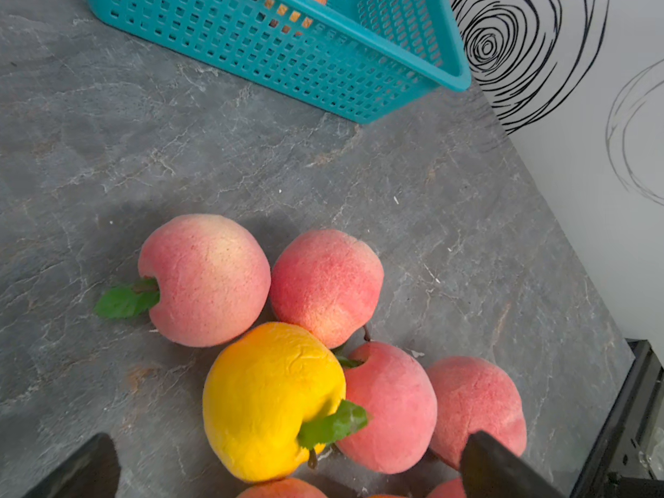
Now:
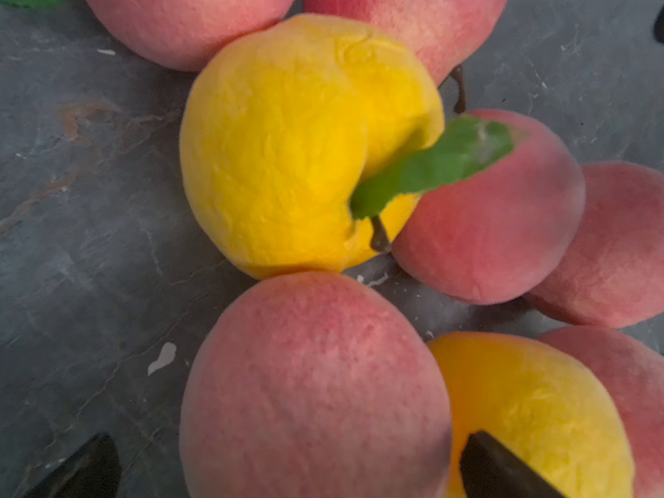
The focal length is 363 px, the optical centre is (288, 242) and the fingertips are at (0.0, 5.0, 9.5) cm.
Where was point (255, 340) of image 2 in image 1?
out of view
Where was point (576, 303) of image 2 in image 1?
[457, 460]
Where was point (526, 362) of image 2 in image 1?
out of view
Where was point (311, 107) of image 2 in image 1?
[273, 406]
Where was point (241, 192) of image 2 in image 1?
[240, 447]
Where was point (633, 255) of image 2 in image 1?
[482, 430]
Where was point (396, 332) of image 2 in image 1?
out of view
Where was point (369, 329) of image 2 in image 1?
out of view
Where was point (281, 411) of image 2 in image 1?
out of view
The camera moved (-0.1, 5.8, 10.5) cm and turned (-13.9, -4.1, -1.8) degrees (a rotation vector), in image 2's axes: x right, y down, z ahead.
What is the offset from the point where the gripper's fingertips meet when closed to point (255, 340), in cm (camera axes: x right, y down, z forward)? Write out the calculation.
Same point in image 1: out of view, so can't triangulate
Depth by eye ≈ 8.4 cm
Right of the camera ≈ -0.8 cm
Down from the camera ≈ 2.1 cm
From the fingertips = (right, down, depth) - fingertips = (-0.8, 2.1, 8.4) - (0.0, 5.0, 9.5) = (-0.8, -2.9, -1.1) cm
Is that point where the fingertips would close? no
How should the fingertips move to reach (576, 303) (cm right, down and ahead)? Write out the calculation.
Same point in image 1: (457, 460)
Lens distortion: small
Corrected for the turn = (457, 460) rotated by (13.9, 4.1, 1.8) degrees = (464, 364)
Parallax in x = 464 - 576 = -112 px
Pixels from centre = 464 - 288 = 176 px
Depth = (focal length × move right - pixels from centre × move ahead) / parallax = (363 × (-0.1) - 176 × 10.5) / (-112) = (-36.3 - 1848) / (-112) = -1884.3 / (-112) = 16.8 cm
Right of the camera = (x - centre x) × depth / focal length = (576 - 288) × 16.8 / 363 = 13.3 cm
Down from the camera = (y - centre y) × depth / focal length = (303 - 242) × 16.8 / 363 = 2.8 cm
From the fingertips = (right, down, depth) - fingertips = (13.3, 2.8, 16.8) - (0.0, 5.0, 9.5) = (13.3, -2.2, 7.3) cm
Is that point where the fingertips would close? no
